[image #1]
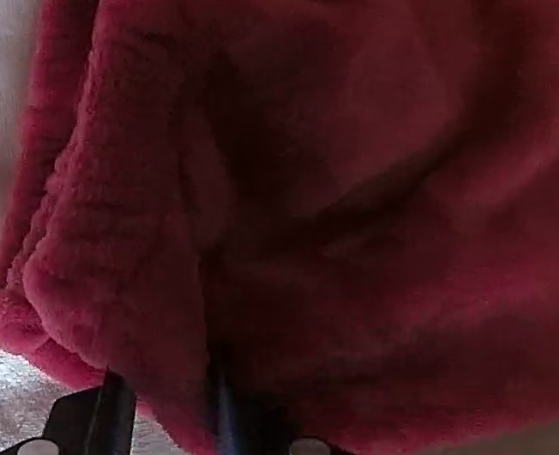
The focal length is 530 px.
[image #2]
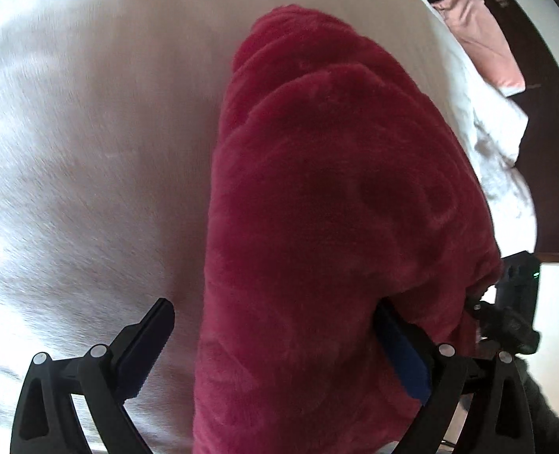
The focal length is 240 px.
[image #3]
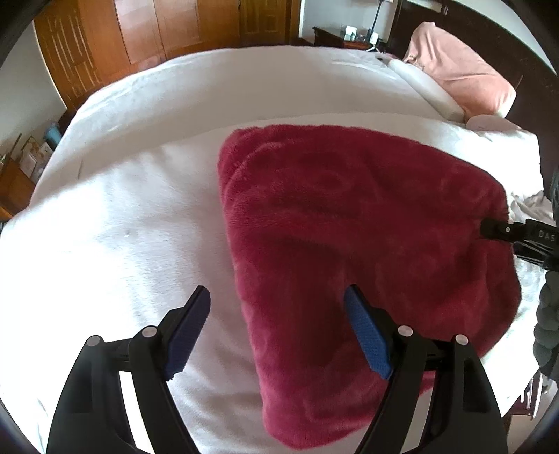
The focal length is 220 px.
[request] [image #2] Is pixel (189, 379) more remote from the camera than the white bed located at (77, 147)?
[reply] Yep.
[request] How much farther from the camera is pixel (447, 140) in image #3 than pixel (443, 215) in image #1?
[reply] 11.3 centimeters.
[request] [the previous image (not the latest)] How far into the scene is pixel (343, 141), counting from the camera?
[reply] 7.5 centimeters.
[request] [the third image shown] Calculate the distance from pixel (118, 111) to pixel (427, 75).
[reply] 152.0 centimeters.
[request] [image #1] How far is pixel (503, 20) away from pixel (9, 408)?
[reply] 26.6 centimeters.
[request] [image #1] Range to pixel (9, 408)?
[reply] 18.4 centimeters.
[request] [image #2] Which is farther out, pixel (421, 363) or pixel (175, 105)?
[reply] Pixel (175, 105).
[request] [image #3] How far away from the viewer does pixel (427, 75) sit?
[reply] 74.7 centimeters.
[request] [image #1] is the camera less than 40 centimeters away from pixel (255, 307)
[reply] Yep.
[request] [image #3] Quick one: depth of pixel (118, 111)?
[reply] 55.3 centimeters.
